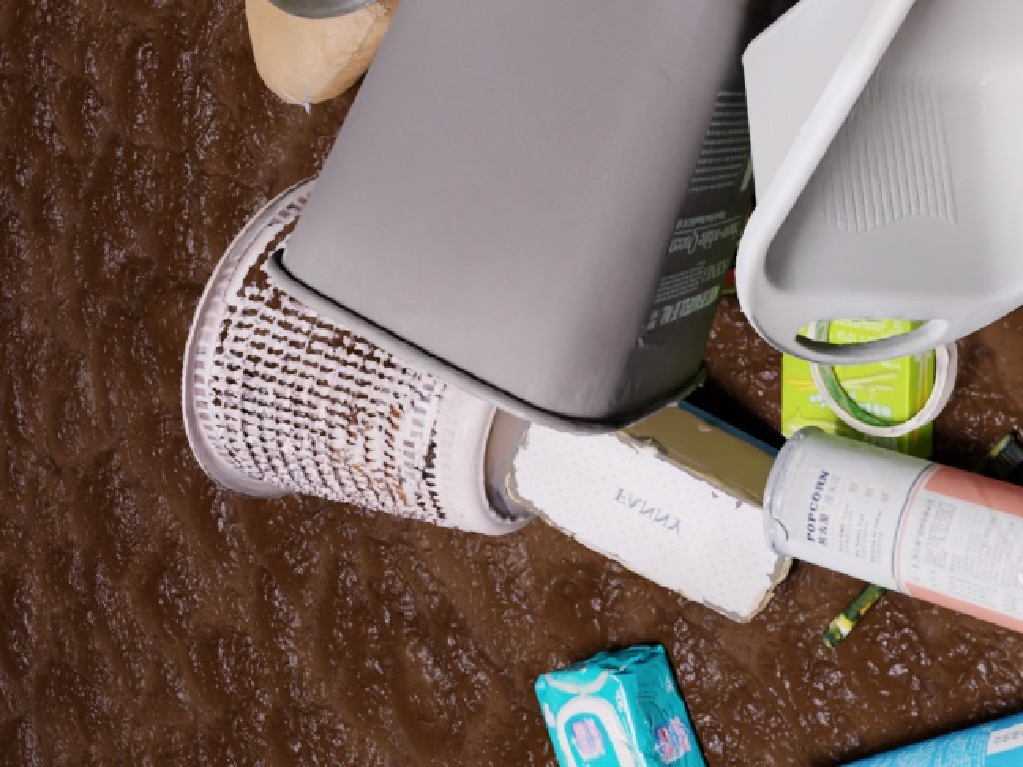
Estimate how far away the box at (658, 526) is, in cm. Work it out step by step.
Edge pixels: (492, 432), (779, 583)
Actual span ~ 18.6 cm
Span in pixels = sqrt((779 - 492)**2 + (583 - 432)**2) = 324 px
Focal length ~ 1450 px
Distance from the camera = focal length * actual span / span in pixels = 1450 * 18.6 / 324 = 83.2 cm
